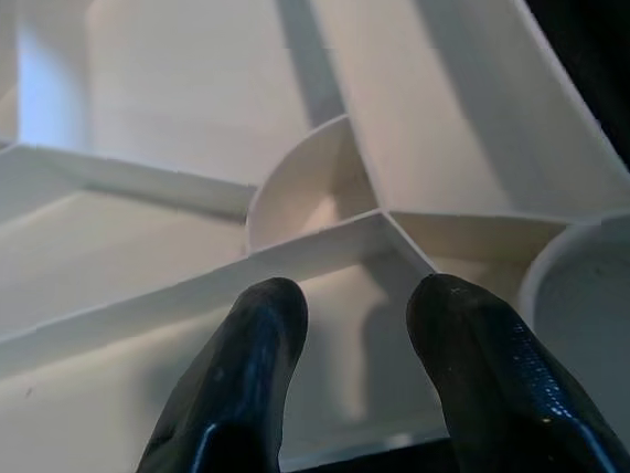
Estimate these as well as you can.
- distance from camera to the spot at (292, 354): 8.8 cm
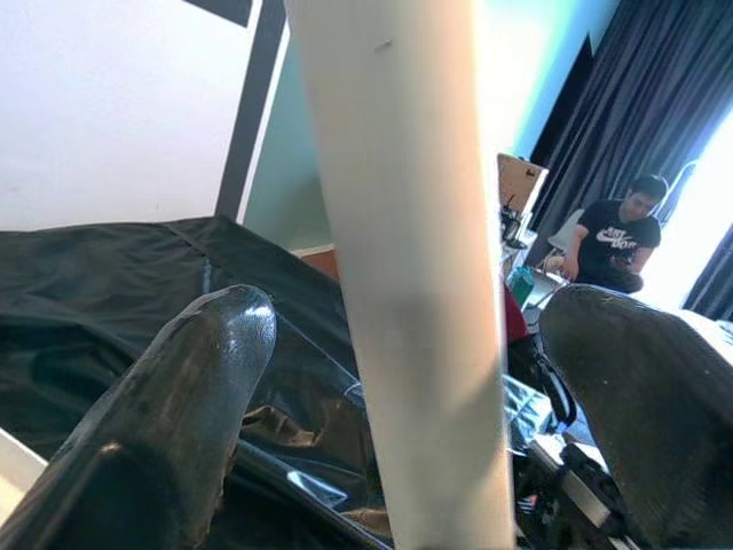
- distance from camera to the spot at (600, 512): 15.5 cm
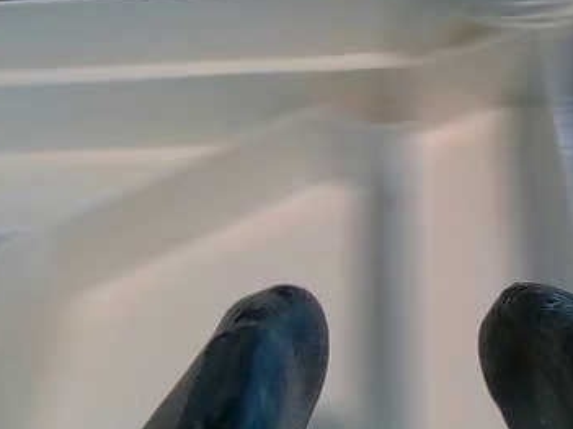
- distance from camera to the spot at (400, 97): 19.4 cm
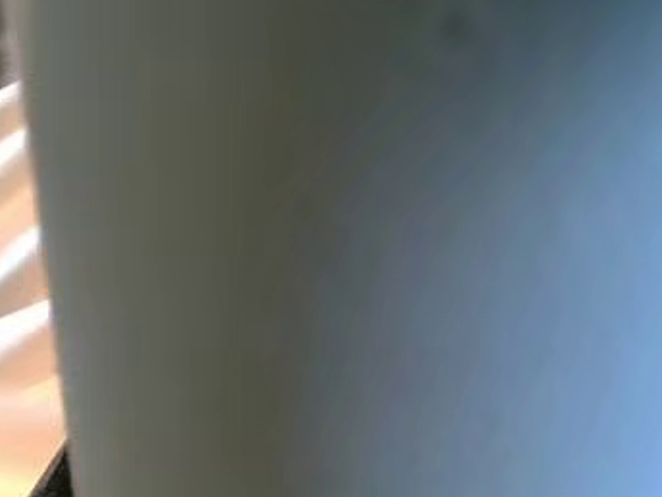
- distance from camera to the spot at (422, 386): 5.0 cm
